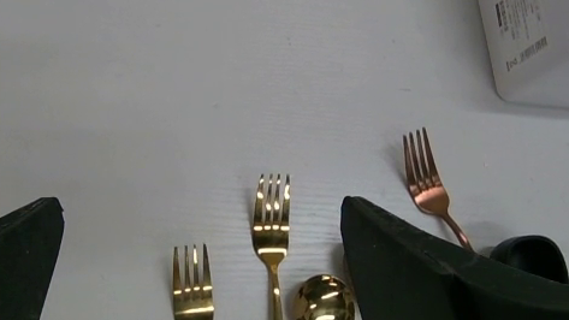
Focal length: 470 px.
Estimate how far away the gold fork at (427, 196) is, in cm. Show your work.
Actual size ≈ 2.5 cm
Edge pixels: (414, 202), (446, 189)
Size in pixels = √((446 - 414)² + (202 - 189)²) = 35 px
Distance = focal length × actual size / size in pixels = 470 × 2.5 / 35 = 33.6 cm
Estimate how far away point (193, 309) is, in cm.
28.1
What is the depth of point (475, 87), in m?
0.375
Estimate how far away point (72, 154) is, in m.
0.308
